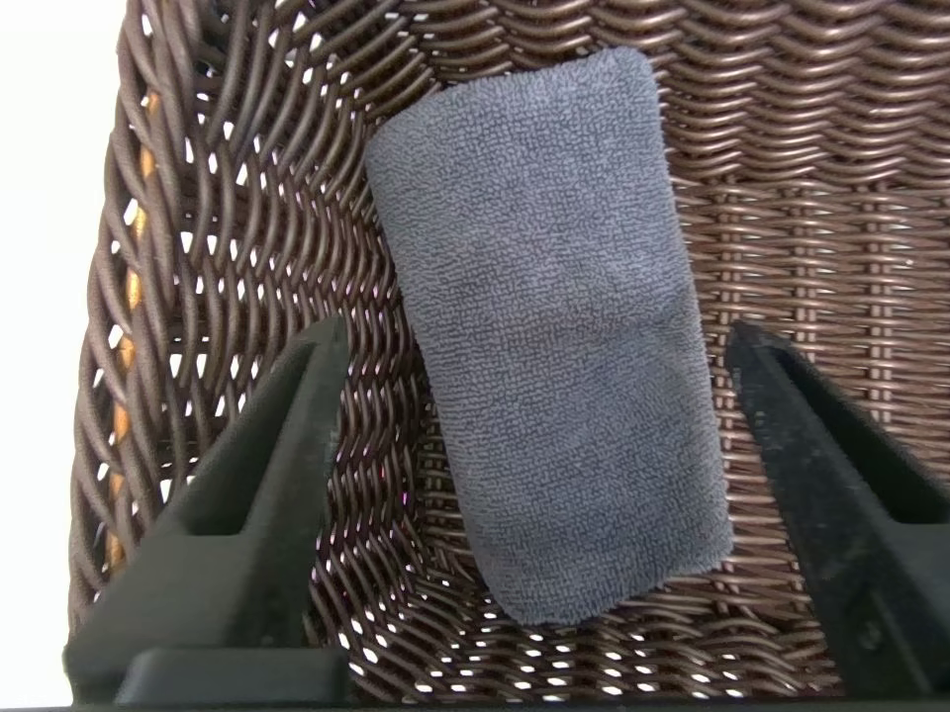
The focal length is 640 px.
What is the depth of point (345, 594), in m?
0.161
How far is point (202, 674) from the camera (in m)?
0.067
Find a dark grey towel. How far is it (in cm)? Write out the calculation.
Position in the image: (529, 199)
Edge pixels: (499, 76), (620, 601)
Span in pixels = sqrt((620 - 499)^2 + (601 - 76)^2) = 539 px
Physical span: about 11.7 cm
Distance = focal length * physical span / span in pixels = 640 * 11.7 / 539 = 13.9 cm
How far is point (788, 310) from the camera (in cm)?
18.2
